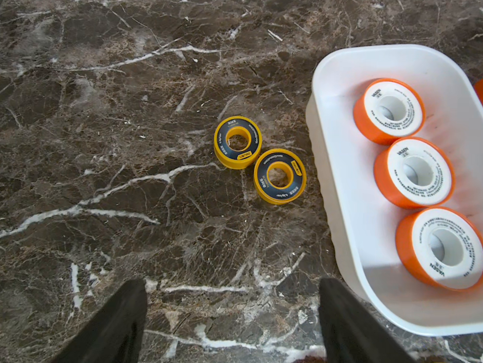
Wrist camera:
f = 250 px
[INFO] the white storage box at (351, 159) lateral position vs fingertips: right 14 cm
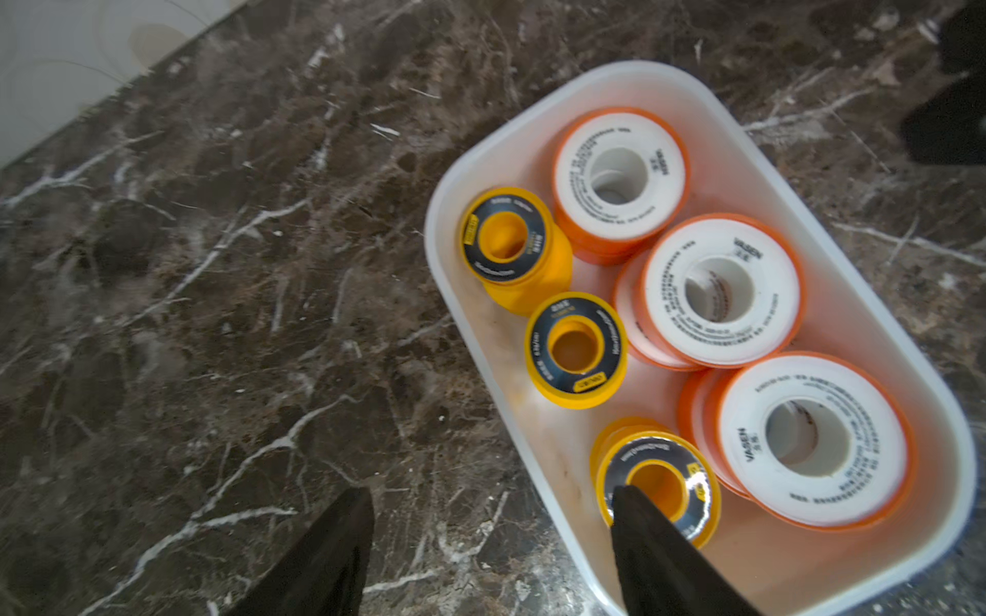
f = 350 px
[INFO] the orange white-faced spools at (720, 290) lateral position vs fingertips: right 12 cm
